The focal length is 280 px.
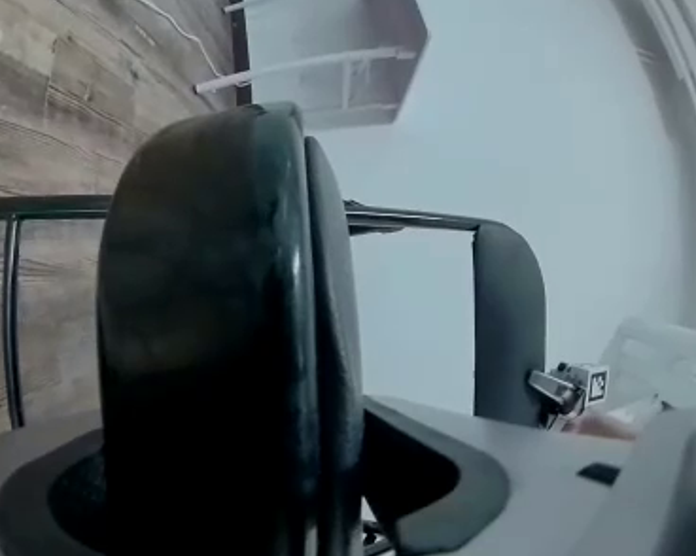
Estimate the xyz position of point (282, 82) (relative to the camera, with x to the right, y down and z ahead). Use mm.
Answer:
(-285, -1026, 1287)

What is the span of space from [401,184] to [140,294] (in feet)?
4.637

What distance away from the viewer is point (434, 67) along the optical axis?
1318 mm

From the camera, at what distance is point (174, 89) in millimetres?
664

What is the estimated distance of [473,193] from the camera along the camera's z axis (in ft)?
4.541

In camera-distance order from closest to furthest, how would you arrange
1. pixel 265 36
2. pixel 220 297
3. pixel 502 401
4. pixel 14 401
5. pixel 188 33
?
pixel 220 297 < pixel 14 401 < pixel 502 401 < pixel 188 33 < pixel 265 36

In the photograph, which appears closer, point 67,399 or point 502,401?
point 67,399

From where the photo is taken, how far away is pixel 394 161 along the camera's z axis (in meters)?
1.353

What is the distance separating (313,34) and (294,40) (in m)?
0.108

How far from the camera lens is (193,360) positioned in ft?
0.205

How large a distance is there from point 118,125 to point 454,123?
4.733 ft

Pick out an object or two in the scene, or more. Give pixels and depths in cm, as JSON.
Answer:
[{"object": "seat", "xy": [218, 347], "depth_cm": 6.4}]

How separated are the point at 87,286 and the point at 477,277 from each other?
2.144ft

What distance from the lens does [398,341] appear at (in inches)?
55.95

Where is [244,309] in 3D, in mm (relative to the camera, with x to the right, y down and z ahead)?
(-24, 8, 66)

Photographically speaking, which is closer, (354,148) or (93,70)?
(93,70)

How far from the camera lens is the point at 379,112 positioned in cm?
132.9

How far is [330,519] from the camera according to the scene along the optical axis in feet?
0.254
